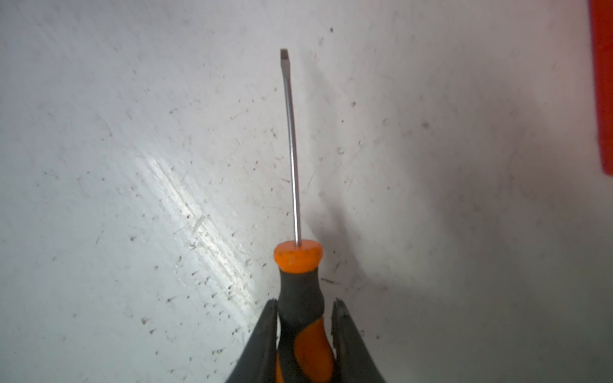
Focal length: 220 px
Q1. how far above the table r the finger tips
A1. 2.3cm.

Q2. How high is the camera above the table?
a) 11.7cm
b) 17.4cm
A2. a)

